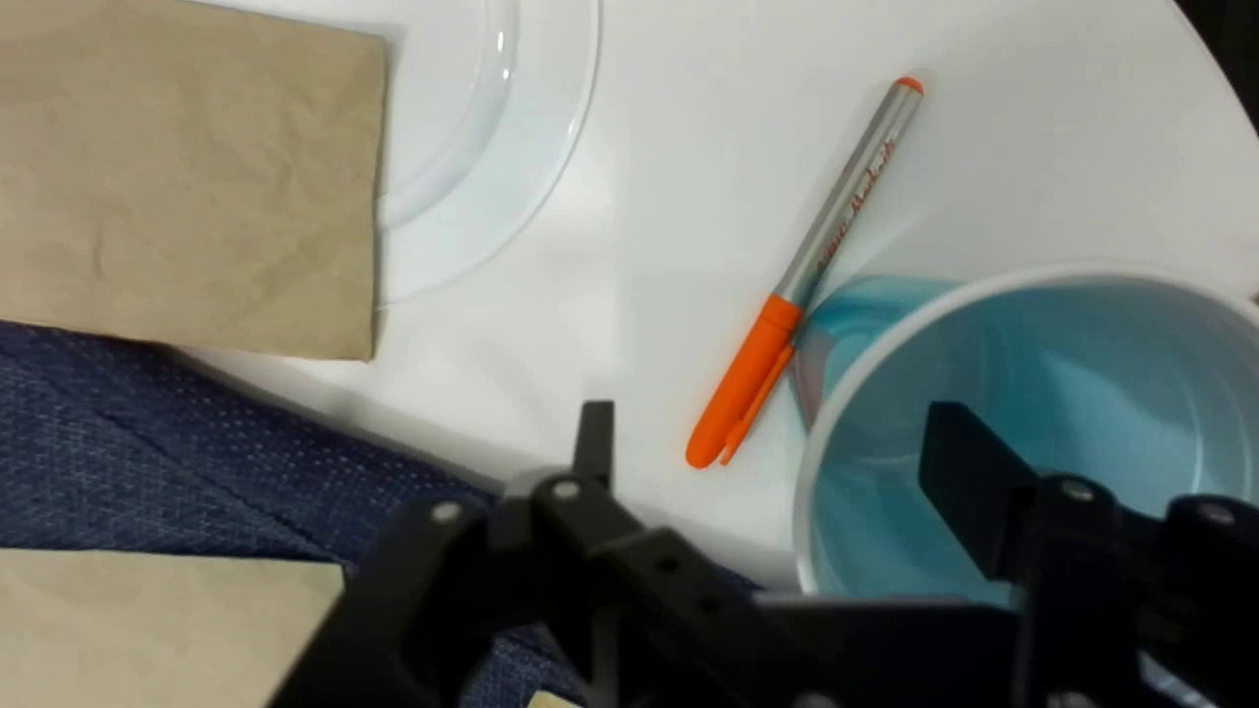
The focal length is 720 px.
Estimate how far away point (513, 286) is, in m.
0.242
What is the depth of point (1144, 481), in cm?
18.0
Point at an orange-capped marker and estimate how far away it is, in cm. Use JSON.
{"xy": [807, 265], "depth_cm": 23.4}
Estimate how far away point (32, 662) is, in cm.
27.8
